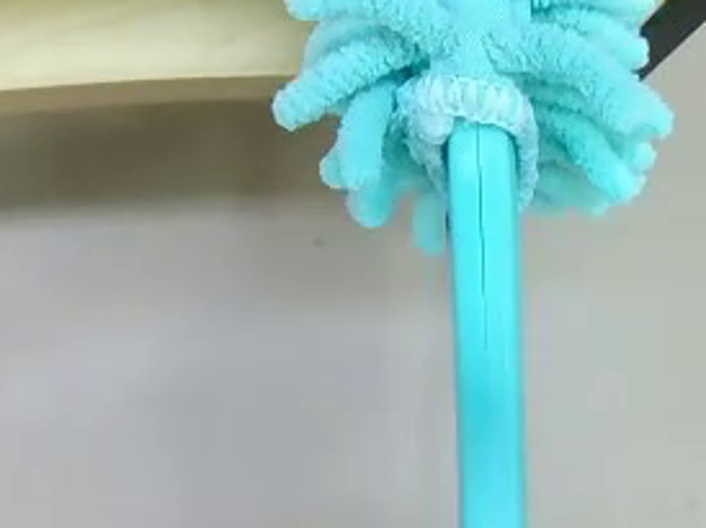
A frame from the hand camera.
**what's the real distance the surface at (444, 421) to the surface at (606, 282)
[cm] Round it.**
9 centimetres.

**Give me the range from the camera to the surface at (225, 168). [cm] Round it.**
36 centimetres.

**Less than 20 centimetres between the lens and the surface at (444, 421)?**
No.

